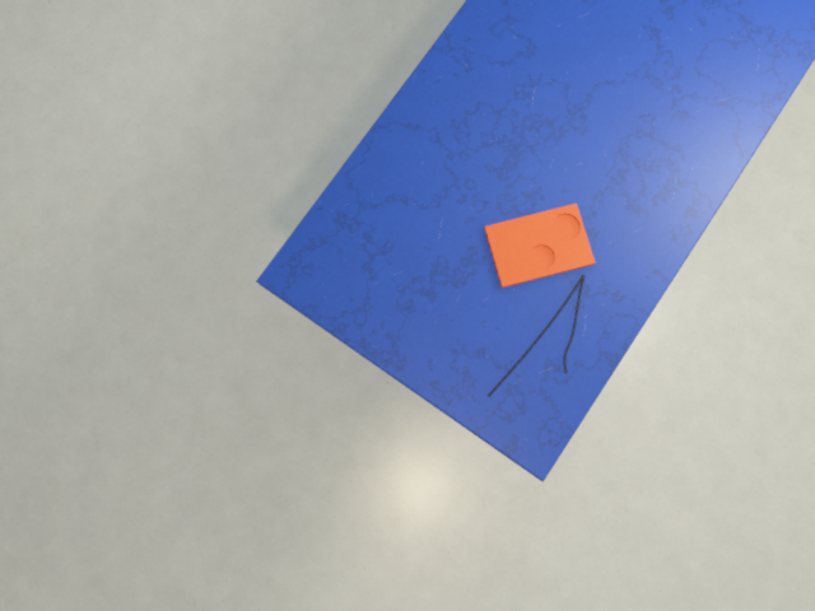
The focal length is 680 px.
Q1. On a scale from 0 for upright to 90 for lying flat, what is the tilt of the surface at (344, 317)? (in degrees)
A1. 90

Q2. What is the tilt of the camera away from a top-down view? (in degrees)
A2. 10

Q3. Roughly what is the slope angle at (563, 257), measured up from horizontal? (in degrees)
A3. 0

